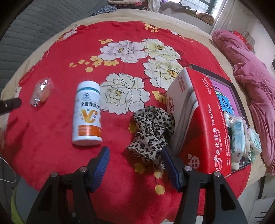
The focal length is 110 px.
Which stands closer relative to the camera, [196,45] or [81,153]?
[81,153]

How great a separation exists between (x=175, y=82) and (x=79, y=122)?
0.17 metres

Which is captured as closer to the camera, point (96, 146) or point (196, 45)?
point (96, 146)

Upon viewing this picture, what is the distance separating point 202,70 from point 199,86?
0.694ft

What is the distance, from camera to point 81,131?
13.2cm

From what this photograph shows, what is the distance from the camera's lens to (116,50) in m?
0.28

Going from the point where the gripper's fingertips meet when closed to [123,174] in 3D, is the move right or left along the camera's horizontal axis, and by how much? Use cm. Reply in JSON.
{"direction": "left", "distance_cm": 2.0}

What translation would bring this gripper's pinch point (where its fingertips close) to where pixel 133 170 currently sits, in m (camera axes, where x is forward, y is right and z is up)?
(0.019, -0.005, -0.040)

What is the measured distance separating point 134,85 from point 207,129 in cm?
16.9

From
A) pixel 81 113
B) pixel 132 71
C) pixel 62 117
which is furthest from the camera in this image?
pixel 132 71

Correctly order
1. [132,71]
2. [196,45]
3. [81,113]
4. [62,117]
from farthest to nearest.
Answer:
[196,45]
[132,71]
[62,117]
[81,113]

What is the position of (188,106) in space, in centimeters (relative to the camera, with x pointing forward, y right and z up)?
(13.2, 7.2, 1.8)

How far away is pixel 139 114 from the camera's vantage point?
0.18 meters

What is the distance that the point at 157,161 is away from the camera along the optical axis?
120 millimetres

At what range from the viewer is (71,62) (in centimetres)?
24.1

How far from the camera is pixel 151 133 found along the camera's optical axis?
0.505ft

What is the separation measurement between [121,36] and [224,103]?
0.45m

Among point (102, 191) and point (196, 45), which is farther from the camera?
point (196, 45)

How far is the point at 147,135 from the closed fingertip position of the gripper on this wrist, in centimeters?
2.6

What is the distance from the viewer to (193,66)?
10.06 inches

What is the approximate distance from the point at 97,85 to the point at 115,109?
0.191ft

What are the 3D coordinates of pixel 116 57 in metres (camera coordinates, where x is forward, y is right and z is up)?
(0.268, -0.058, 0.186)

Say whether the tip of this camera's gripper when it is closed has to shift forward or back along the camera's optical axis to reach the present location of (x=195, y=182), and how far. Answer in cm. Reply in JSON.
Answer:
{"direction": "back", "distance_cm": 7.2}

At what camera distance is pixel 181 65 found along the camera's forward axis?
0.29 metres

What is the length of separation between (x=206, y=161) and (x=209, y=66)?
1.457 ft

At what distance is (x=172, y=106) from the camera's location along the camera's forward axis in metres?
0.18

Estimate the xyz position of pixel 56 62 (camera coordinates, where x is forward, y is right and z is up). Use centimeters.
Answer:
(23.9, -26.7, 19.4)
